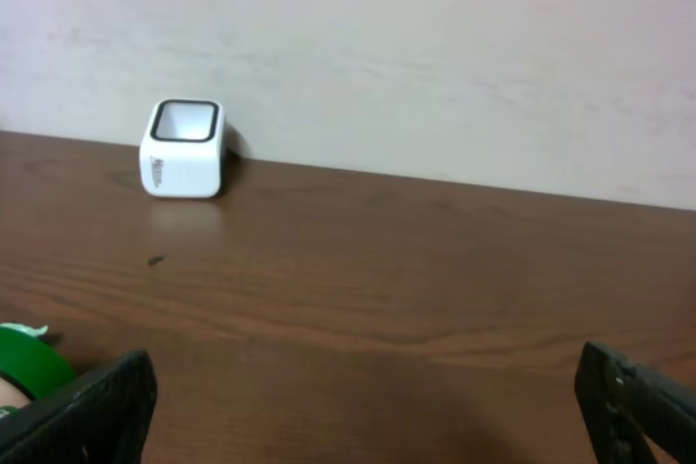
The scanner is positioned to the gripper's left.
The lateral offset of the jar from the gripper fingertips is 17.8 cm left.
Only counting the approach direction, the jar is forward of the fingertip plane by 8.6 cm.
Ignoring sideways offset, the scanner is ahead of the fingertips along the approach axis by 39.1 cm.
